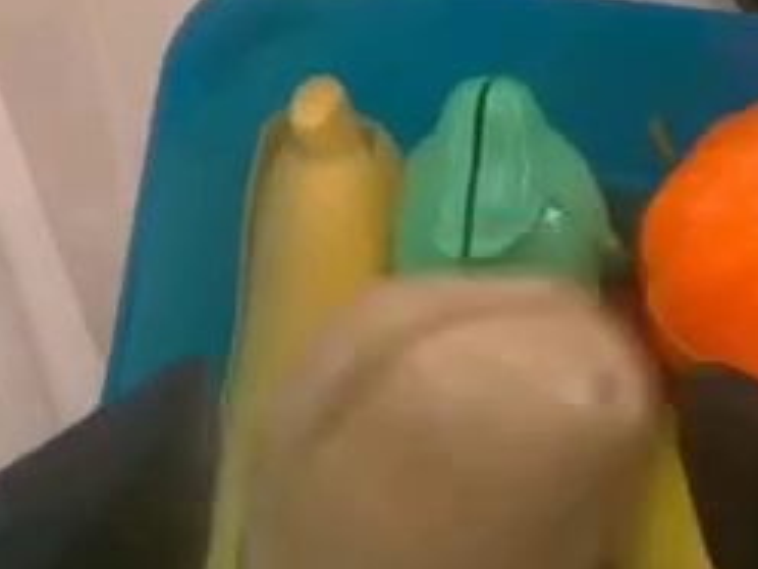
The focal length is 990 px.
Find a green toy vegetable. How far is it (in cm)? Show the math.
Location: (499, 212)
Edges: (405, 173), (594, 182)
Apparent size = sqrt((594 - 405)^2 + (182 - 173)^2) = 189 px
Physical size: about 2.7 cm
Distance = focal length * physical size / apparent size = 990 * 2.7 / 189 = 14.1 cm
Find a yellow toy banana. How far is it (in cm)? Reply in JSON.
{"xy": [331, 163], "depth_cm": 14.7}
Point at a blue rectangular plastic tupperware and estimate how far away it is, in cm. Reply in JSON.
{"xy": [621, 65], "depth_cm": 13.5}
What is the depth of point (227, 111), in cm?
14.1
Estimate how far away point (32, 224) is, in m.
0.20
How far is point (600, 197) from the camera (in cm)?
13.7
